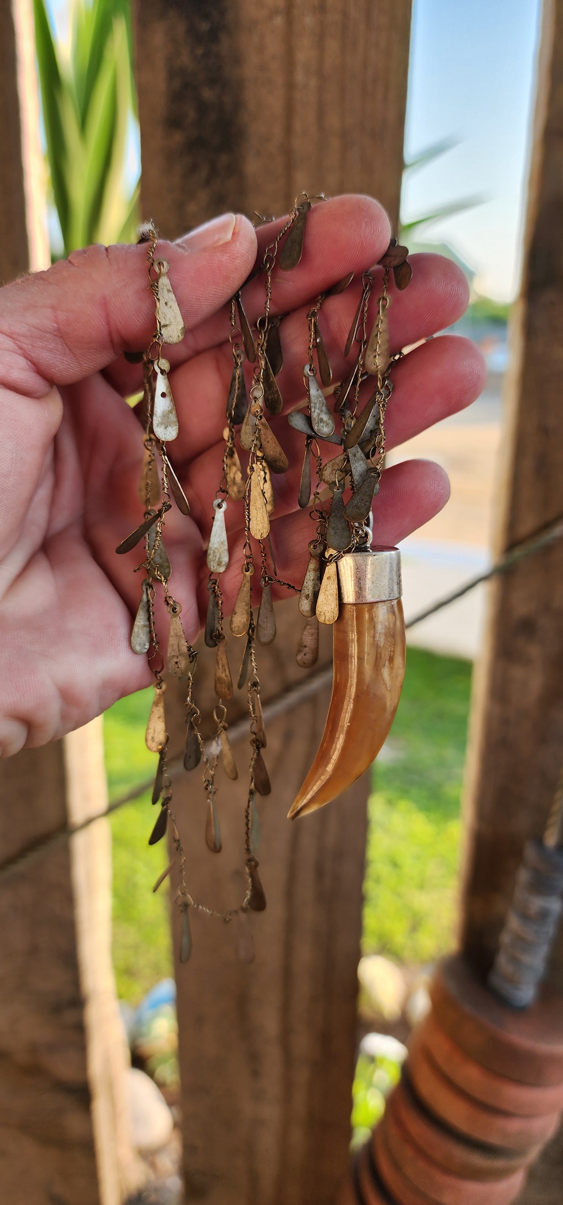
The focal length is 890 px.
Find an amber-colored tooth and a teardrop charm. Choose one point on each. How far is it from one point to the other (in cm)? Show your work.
Amber-colored tooth: pixel (357, 700), depth ≈ 17.2 cm
Teardrop charm: pixel (168, 307), depth ≈ 16.1 cm
Gap in the image plane ≈ 8.1 cm
Depth gap = 17.2 - 16.1 = 1.1 cm
Total distance = sqrt(gap in the image plane^2 + depth gap^2) = sqrt(8.1^2 + 1.1^2) = 8.2 cm
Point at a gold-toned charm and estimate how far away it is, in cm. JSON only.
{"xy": [164, 405], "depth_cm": 16.7}
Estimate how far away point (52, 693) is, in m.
0.19
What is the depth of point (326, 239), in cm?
15.8
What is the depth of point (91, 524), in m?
0.20
